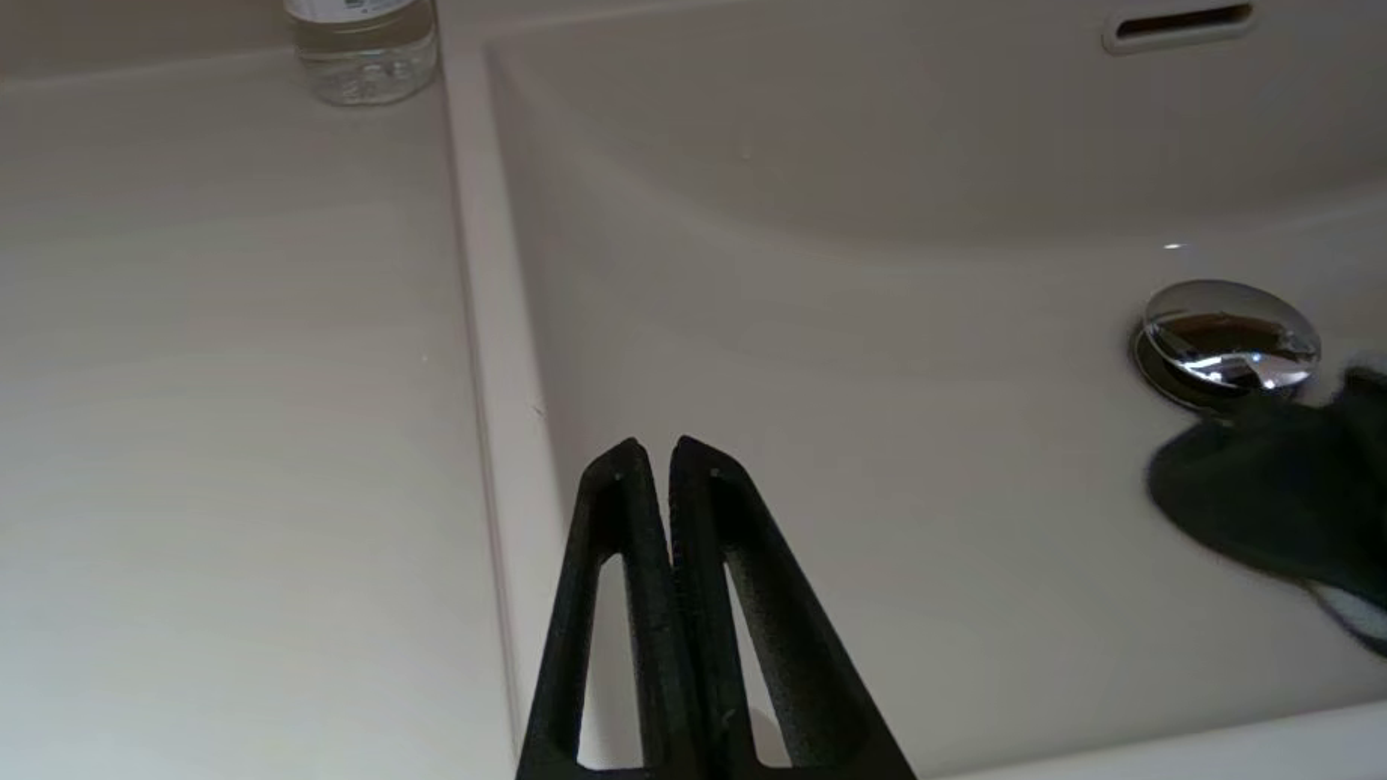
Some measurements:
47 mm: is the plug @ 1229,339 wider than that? Yes.
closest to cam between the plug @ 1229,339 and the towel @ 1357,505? towel
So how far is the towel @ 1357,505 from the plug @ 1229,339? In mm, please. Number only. 97
